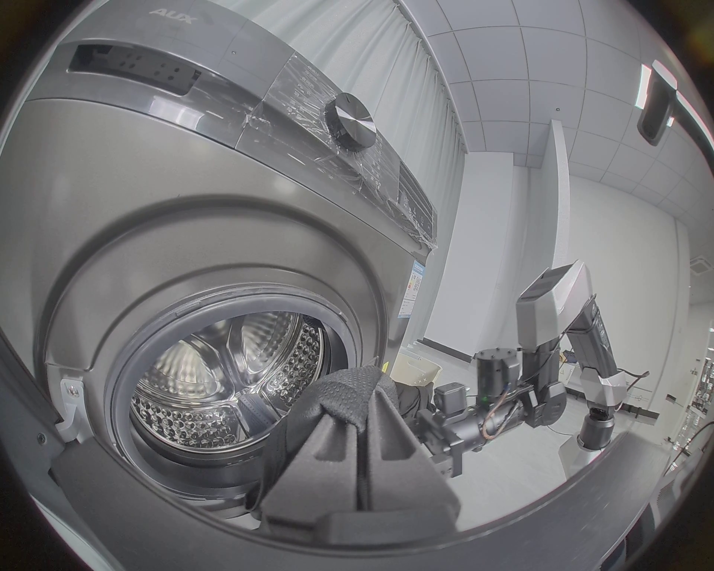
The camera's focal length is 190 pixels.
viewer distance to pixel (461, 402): 8.0 inches.
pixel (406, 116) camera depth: 43.3 inches.
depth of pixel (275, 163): 4.9 inches.
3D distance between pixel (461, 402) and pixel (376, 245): 9.1 inches.
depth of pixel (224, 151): 3.8 inches.
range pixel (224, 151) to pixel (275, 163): 1.5 inches.
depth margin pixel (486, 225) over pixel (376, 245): 75.7 inches.
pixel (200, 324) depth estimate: 4.7 inches.
